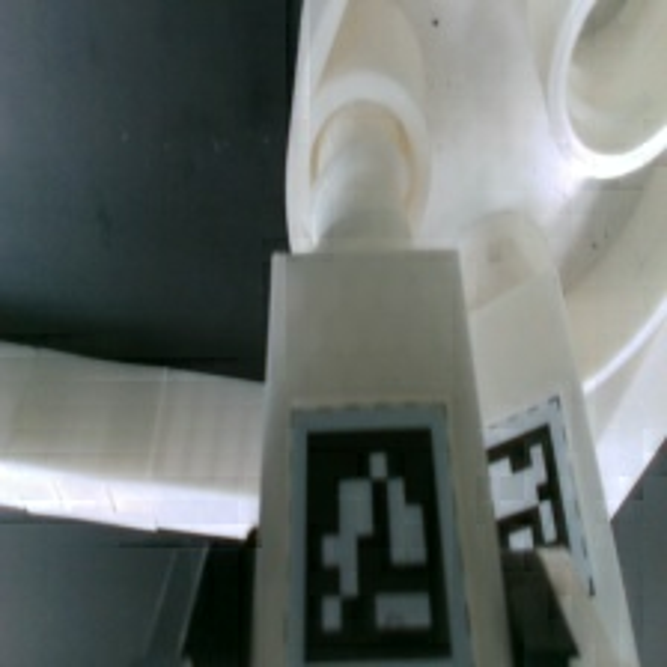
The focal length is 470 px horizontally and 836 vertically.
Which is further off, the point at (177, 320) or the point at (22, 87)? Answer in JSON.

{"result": "point at (177, 320)"}

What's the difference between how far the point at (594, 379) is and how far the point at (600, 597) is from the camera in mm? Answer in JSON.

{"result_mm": 41}

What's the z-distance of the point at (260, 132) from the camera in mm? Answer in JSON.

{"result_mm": 145}

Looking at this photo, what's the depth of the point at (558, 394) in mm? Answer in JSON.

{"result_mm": 106}

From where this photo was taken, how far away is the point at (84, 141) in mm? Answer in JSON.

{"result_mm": 148}

